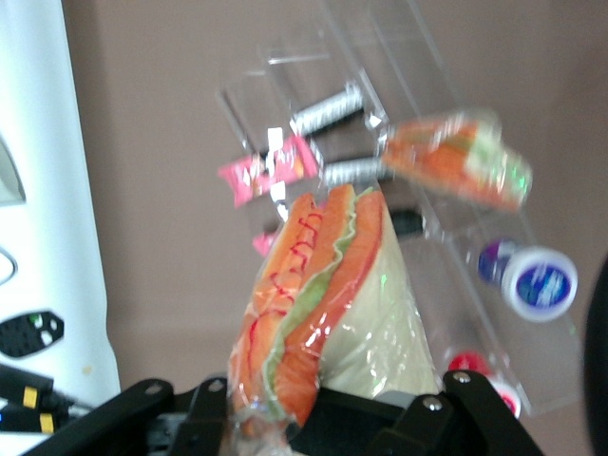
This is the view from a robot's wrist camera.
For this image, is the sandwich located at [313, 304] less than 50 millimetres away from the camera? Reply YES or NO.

NO

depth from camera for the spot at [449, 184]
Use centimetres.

28.8

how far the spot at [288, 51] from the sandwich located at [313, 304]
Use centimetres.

48.1

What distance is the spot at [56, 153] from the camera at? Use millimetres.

552

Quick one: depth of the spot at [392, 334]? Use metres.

0.126

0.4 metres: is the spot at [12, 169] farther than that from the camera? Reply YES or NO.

YES

